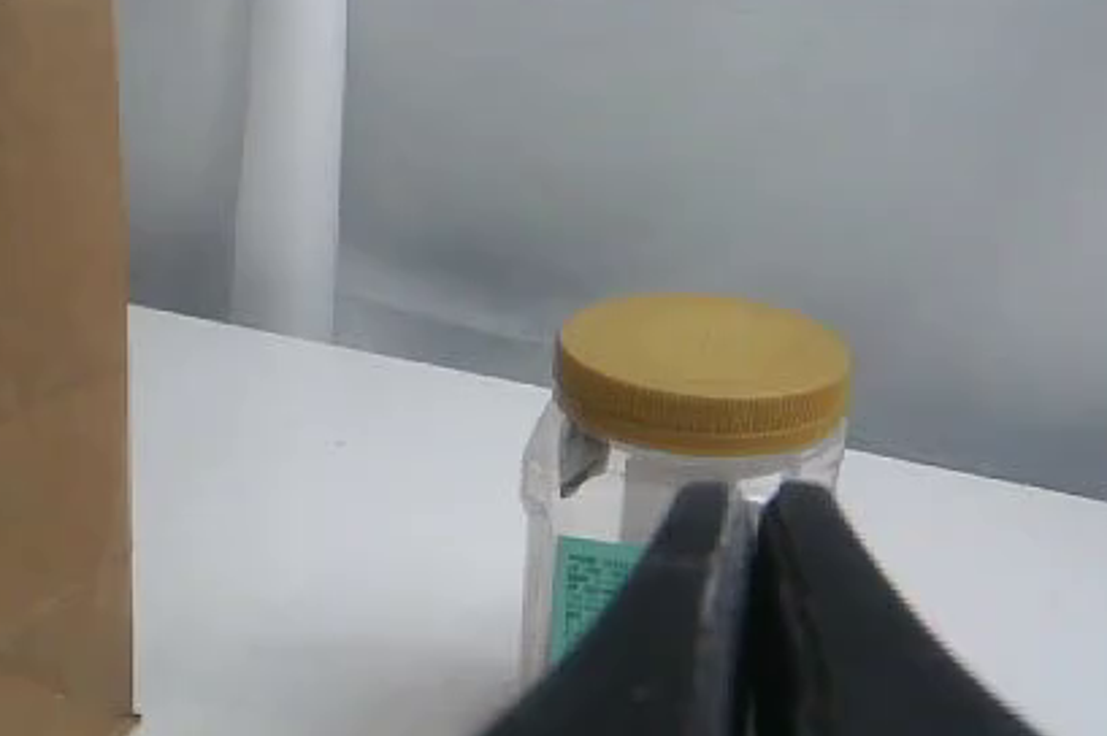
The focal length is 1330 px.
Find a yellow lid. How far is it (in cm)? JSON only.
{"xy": [672, 372], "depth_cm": 39.9}
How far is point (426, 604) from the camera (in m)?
0.56
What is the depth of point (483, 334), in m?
0.95
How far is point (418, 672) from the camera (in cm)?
51.1
